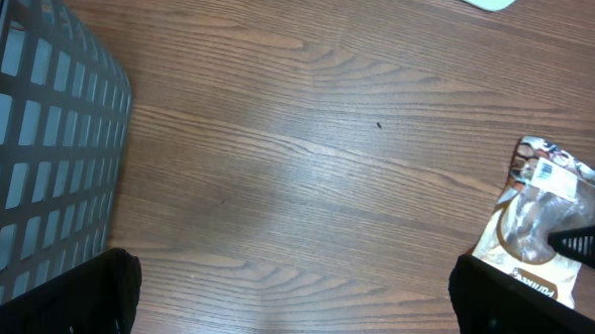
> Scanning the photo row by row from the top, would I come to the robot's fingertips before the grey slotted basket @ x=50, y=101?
No.
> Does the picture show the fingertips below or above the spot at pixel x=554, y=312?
The fingertips appear above the spot at pixel x=554, y=312 in the picture.
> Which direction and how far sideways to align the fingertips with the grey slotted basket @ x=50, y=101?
For the grey slotted basket @ x=50, y=101: 0.155 m left.
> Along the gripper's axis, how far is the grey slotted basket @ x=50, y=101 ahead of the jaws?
That'd be 0.130 m.
